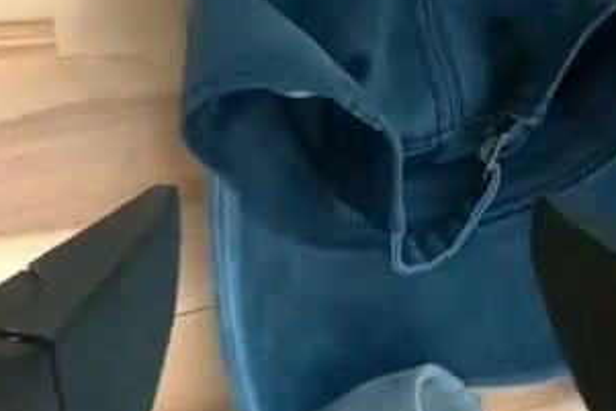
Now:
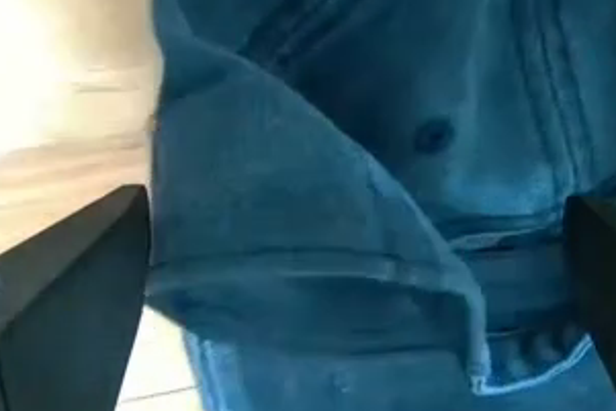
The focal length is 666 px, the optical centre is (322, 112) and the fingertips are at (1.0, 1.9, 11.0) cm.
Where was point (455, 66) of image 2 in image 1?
[372, 18]
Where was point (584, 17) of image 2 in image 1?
out of view
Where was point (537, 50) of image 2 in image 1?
[422, 15]
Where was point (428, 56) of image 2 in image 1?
[355, 9]
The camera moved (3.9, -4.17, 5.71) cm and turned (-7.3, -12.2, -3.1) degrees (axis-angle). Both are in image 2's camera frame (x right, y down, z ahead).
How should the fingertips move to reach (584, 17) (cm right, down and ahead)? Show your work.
Same point in image 1: out of view, so can't triangulate
Depth: about 15.6 cm
Right of the camera = (x - centre x) * depth / focal length = (584 - 322) * 15.6 / 666 = 6.1 cm
Down from the camera = (y - centre y) * depth / focal length = (17 - 112) * 15.6 / 666 = -2.2 cm
Offset = (right, down, depth) - fingertips = (6.1, -2.2, 15.6) - (1.0, 1.9, 11.0) = (5.1, -4.1, 4.6) cm
Would closing now pinch that exact spot? no
